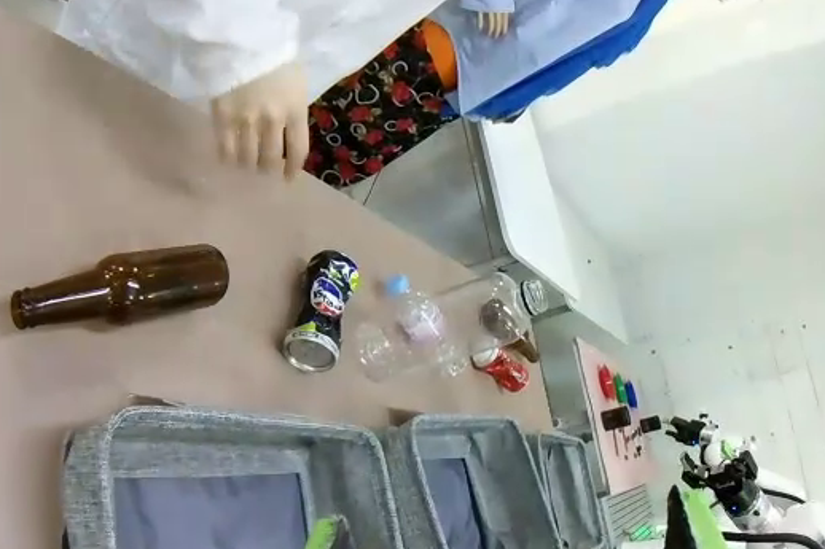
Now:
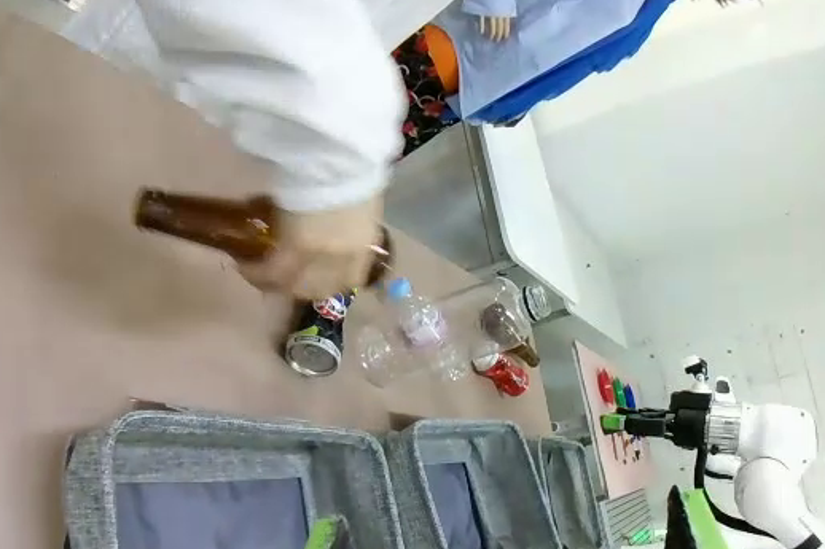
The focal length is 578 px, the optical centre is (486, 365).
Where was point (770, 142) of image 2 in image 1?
[770, 137]
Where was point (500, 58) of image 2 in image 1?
[498, 53]
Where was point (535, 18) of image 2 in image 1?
[533, 13]
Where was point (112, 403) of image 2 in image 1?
[109, 398]
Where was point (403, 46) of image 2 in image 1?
[401, 42]
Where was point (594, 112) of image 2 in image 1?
[594, 108]
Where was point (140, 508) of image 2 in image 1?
[139, 503]
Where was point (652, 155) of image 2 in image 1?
[652, 151]
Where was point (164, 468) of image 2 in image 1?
[162, 464]
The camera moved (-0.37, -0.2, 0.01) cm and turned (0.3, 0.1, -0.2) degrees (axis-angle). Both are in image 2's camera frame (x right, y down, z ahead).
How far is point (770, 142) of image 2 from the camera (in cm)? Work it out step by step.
In image 1: (770, 137)
Lens distortion: too large to triangulate
Depth by eye: about 257.4 cm
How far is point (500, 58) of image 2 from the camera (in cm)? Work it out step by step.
In image 1: (498, 53)
Lens distortion: too large to triangulate
Depth by eye: about 105.6 cm
